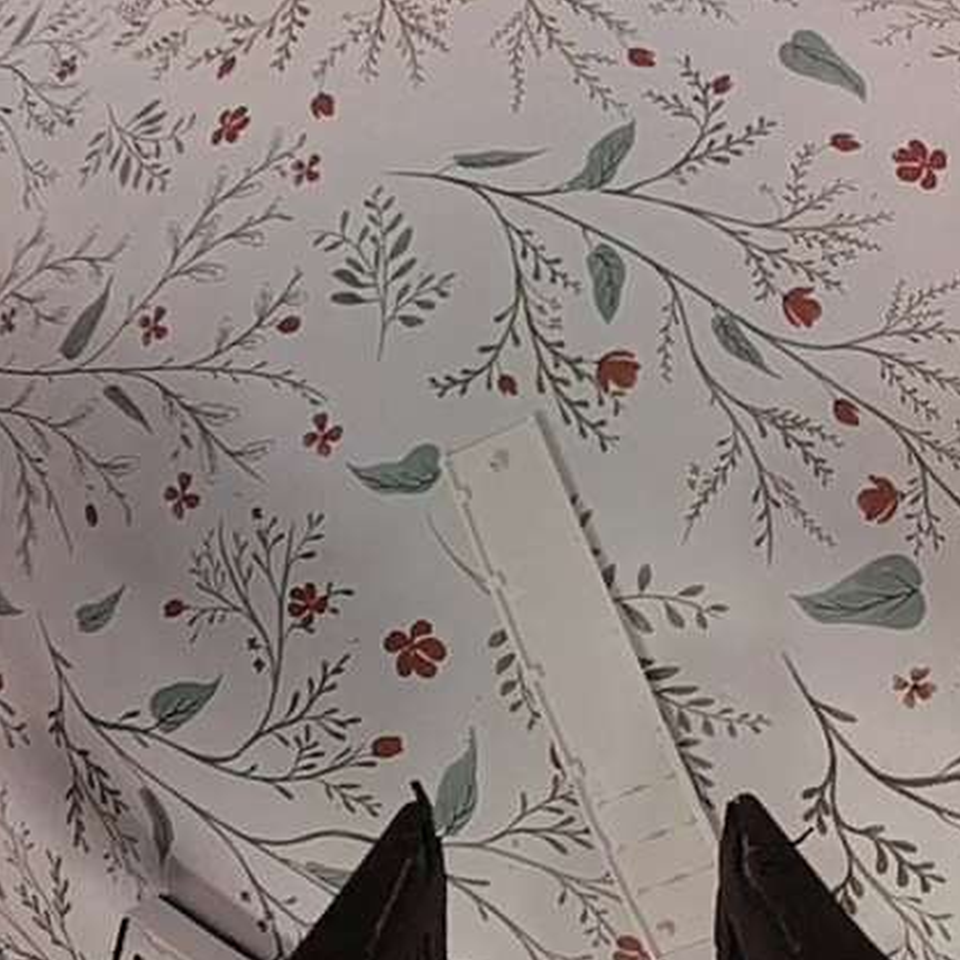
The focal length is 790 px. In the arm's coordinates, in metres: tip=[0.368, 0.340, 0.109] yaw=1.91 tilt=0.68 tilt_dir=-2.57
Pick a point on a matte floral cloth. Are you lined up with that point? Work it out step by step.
Matte floral cloth: at (864, 215)
Going straight down, the gripper lands at: (646, 719)
Offset right in the image: about 0.067 m
Offset up in the image: about 0.134 m
Image right, in the arm's axes = (cos(yaw), sin(yaw)) = (cos(1.91), sin(1.91)) = (-0.333, 0.943)
Image up, in the arm's axes = (-sin(yaw), cos(yaw)) = (-0.943, -0.333)
Move = offset right * image right + offset up * image up = 0.067 * (-0.333, 0.943) + 0.134 * (-0.943, -0.333) = (-0.149, 0.019) m
Goal = tip + move = (0.368, 0.340) + (-0.149, 0.019) = (0.219, 0.359) m
Distance to move = sqrt((-0.149)^2 + 0.019^2) = 0.150 m
Lined up (within 0.02 m)? 0.150 >= 0.02, so no
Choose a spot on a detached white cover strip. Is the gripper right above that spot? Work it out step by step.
Detached white cover strip: at (576, 654)
Going straight down, the gripper lands at: (646, 719)
Offset right in the image: about -0.018 m
Offset up in the image: about 0.017 m
Image right, in the arm's axes = (cos(yaw), sin(yaw)) = (cos(1.91), sin(1.91)) = (-0.333, 0.943)
Image up, in the arm's axes = (-sin(yaw), cos(yaw)) = (-0.943, -0.333)
Move = offset right * image right + offset up * image up = -0.018 * (-0.333, 0.943) + 0.017 * (-0.943, -0.333) = (-0.010, -0.023) m
Goal = tip + move = (0.368, 0.340) + (-0.010, -0.023) = (0.358, 0.317) m
Distance to move = sqrt((-0.010)^2 + (-0.023)^2) = 0.025 m
Lined up (within 0.02 m)? 0.025 >= 0.02, so no
